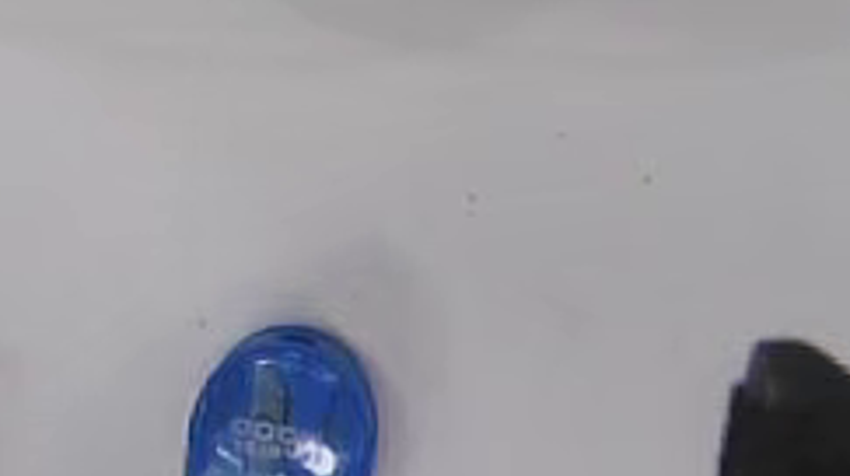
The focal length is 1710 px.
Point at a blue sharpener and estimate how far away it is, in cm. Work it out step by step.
Location: (285, 439)
Edges: (190, 425), (375, 441)
Span in pixels = √((375 - 190)² + (441 - 425)²) = 186 px
Physical span ≈ 3.6 cm
Depth = focal length × physical span / span in pixels = 1710 × 3.6 / 186 = 33.1 cm
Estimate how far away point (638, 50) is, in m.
0.34
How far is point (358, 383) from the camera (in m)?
0.34
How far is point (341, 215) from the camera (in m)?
0.35
